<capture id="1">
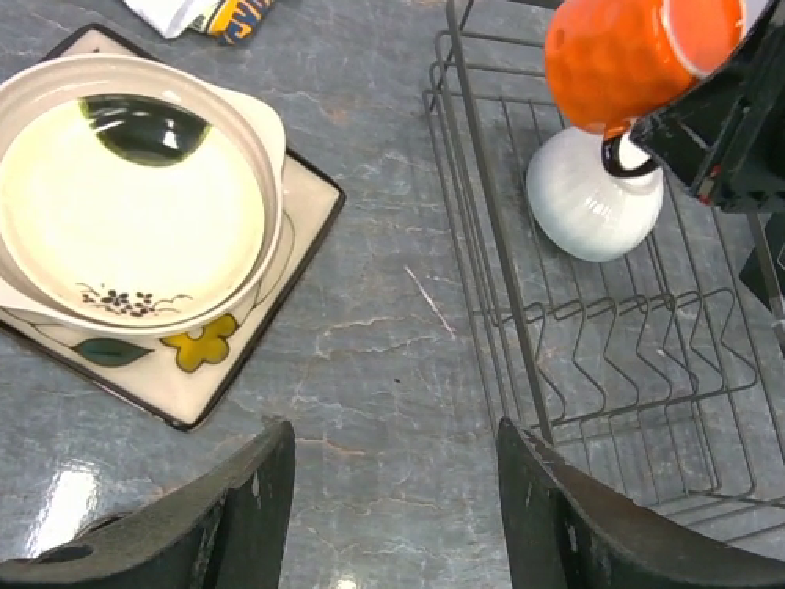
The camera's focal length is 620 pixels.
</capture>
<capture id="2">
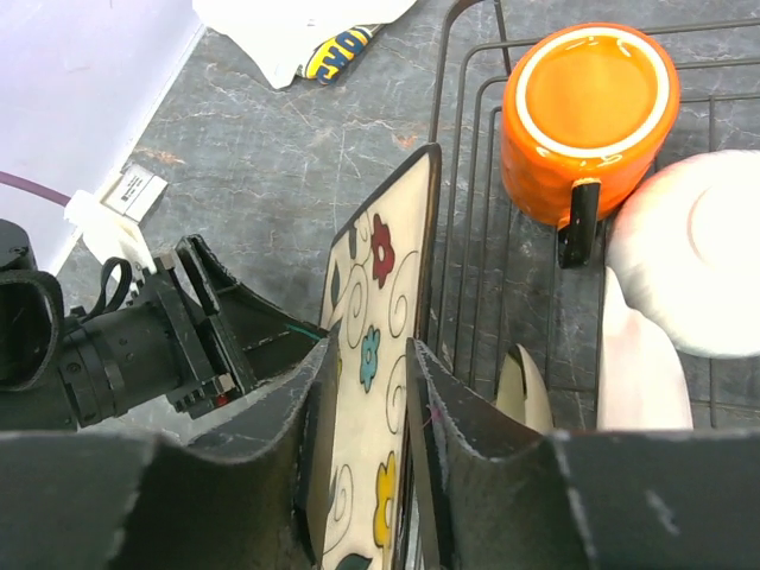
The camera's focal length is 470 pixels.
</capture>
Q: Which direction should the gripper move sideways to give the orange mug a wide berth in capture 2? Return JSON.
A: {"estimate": "left"}
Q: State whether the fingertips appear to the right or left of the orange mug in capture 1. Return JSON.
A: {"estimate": "left"}
